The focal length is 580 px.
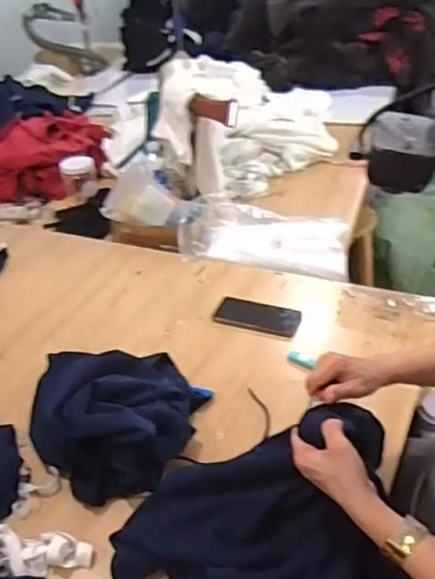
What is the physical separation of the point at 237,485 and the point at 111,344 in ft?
1.495

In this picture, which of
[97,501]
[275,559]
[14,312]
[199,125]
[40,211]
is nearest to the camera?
[275,559]

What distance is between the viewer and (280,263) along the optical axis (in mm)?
1286

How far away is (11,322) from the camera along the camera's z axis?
1199 millimetres

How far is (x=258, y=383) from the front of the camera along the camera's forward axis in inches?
38.99

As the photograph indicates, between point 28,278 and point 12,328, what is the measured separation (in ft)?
0.570

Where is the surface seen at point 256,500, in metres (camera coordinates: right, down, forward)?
(0.049, 0.263, 0.695)

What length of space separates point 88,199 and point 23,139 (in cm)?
30.3

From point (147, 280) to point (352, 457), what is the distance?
74.9 centimetres

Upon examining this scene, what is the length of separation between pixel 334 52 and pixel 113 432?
2.068 meters

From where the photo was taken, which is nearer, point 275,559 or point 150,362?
point 275,559

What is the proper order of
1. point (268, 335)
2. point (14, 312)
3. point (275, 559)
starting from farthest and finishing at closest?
point (14, 312) > point (268, 335) > point (275, 559)

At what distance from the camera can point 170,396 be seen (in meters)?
0.900

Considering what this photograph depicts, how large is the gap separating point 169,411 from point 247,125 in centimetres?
117.4

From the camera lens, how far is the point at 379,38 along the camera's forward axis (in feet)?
7.769

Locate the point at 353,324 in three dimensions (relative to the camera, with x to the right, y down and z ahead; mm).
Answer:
(258, 70, 1121)

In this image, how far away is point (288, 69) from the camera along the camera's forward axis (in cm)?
243.5

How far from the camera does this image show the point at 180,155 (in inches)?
58.84

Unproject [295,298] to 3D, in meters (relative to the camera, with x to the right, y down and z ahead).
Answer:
(0.156, 0.021, 1.198)

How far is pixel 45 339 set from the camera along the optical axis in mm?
1055

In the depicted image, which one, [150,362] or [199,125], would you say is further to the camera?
[199,125]

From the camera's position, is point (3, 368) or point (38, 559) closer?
point (38, 559)

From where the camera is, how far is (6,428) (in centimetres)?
90.0
